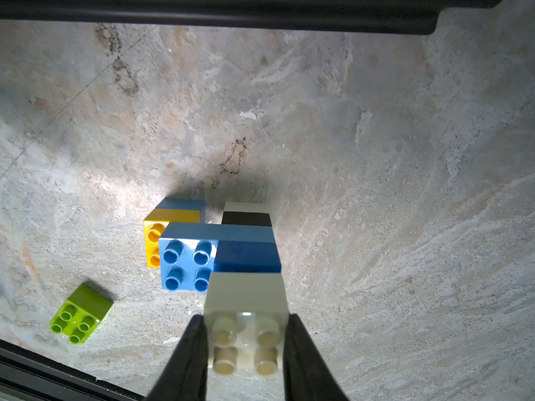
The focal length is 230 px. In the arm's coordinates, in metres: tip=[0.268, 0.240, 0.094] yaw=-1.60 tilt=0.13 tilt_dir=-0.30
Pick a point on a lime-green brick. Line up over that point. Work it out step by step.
Lime-green brick: at (80, 314)
Spot straight below the gripper: (243, 326)
Error right in the picture ≈ -0.135 m
Error up in the picture ≈ -0.071 m (as if seen from straight overhead; perspective puts the point's pixel above the landing spot)
Picture right, in the arm's axes = (cos(yaw), sin(yaw)) = (cos(-1.60), sin(-1.60)) = (-0.029, -1.000)
Picture up, in the arm's axes = (-sin(yaw), cos(yaw)) = (1.000, -0.029)
Move = error right * picture right + error up * picture up = -0.135 * (-0.029, -1.000) + (-0.071) * (1.000, -0.029) = (-0.067, 0.137) m
New position = tip + move = (0.268, 0.240) + (-0.067, 0.137) = (0.201, 0.377) m
Length of the move = sqrt((-0.067)^2 + 0.137^2) = 0.153 m
Lined up already (within 0.02 m)? 0.153 >= 0.02, so no
